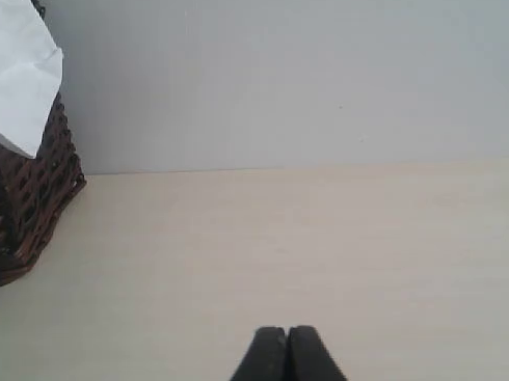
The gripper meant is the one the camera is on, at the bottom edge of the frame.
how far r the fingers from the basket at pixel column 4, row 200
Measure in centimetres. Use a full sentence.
The Euclidean distance from the gripper fingertips to the basket at pixel column 4, row 200 is 40.9 cm.
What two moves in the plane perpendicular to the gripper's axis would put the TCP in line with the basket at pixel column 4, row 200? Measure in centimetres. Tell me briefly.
It's 23.7 cm to the left and 6.5 cm down.
